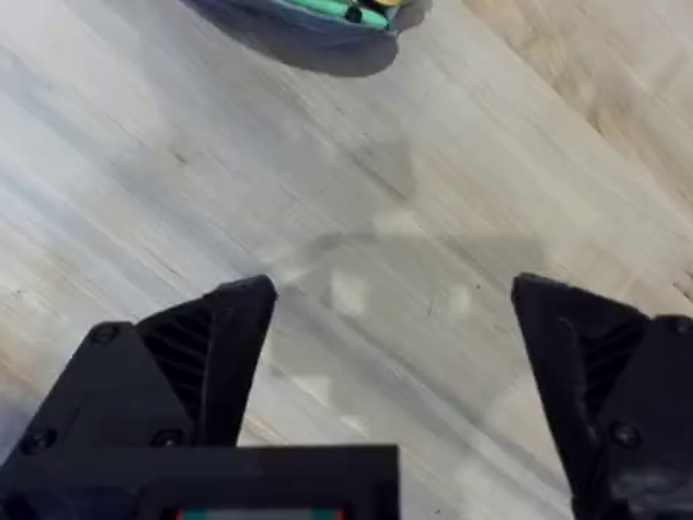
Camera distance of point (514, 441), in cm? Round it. about 39 cm
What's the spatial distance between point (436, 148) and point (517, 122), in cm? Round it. about 6 cm
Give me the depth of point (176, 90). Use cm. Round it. about 36 cm
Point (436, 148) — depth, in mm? about 371 mm
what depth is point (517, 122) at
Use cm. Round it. about 37 cm
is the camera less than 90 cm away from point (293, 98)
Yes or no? yes
